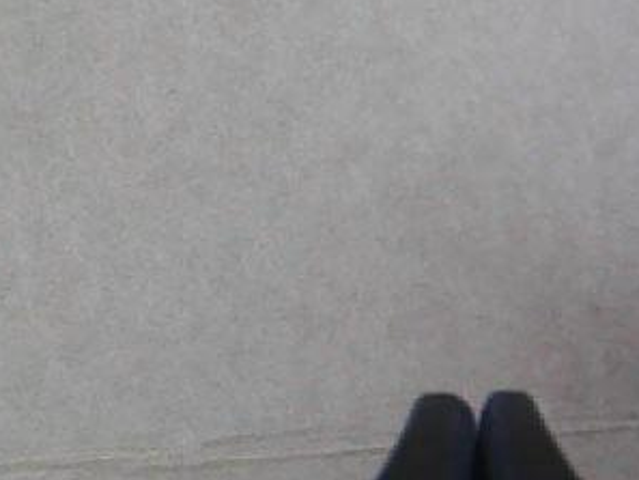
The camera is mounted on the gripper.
Query: So how far away from us is the point at x=244, y=291 in this picture?
(A) 12 centimetres (B) 20 centimetres (C) 7 centimetres (D) 4 centimetres
Result: (B)
Query: Tell me how far into the scene the point at x=188, y=123 sits, measured from the camera.
(A) 10 centimetres (B) 20 centimetres (C) 5 centimetres
Result: (B)
Query: From this vantage point, how far off is the point at x=278, y=466?
(A) 6 centimetres (B) 9 centimetres (C) 20 centimetres (D) 13 centimetres
Result: (C)
